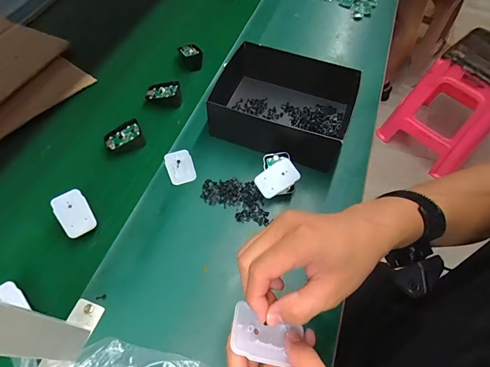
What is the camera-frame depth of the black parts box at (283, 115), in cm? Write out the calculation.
Opposite edges: (216, 82), (348, 124)
Real size across the line of sight ~ 25.4 cm
Apparent size = sqrt((348 - 216)**2 + (124 - 82)**2) = 139 px
Focal length ~ 310 px
Distance = focal length * real size / apparent size = 310 * 25.4 / 139 = 56.6 cm
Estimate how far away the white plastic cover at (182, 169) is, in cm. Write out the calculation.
Opposite edges: (174, 151), (184, 183)
Real size across the line of sight ~ 5.8 cm
Apparent size = sqrt((184 - 174)**2 + (183 - 151)**2) = 34 px
Distance = focal length * real size / apparent size = 310 * 5.8 / 34 = 52.9 cm
